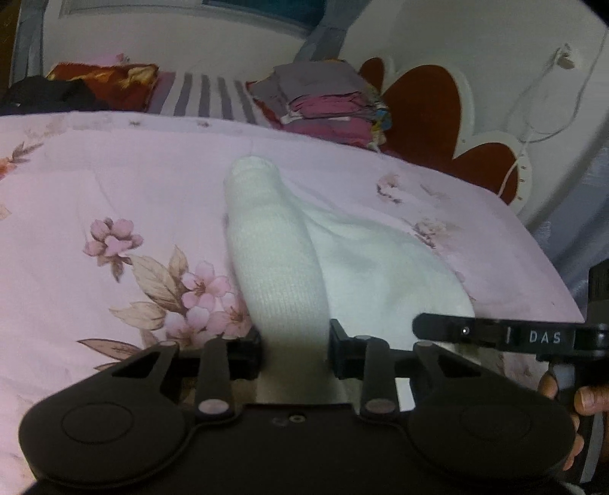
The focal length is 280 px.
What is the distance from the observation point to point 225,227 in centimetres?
24.5

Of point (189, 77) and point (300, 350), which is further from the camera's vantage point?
point (189, 77)

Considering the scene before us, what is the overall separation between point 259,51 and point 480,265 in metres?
1.673

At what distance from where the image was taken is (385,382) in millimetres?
69

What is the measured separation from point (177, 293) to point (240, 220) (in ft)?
0.255

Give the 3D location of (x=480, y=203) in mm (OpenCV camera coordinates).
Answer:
(478, -147, 621)

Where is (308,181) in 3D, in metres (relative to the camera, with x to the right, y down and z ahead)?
(0.013, -0.099, 0.352)

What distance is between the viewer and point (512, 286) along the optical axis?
411 mm

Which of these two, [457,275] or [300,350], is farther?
[457,275]

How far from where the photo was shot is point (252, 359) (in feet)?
0.362

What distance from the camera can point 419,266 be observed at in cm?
21.3

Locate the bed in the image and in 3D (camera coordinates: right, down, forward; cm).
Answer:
(114, 183), at (-18.0, -7.4, 22.7)

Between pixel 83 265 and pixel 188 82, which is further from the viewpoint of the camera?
pixel 188 82

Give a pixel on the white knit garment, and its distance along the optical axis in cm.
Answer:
(278, 267), 14.4 cm

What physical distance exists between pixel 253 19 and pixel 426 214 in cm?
160.0

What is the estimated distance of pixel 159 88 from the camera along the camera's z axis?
1.043 metres

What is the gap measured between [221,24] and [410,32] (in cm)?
113.0

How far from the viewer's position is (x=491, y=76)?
0.845 metres

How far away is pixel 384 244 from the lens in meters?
0.218
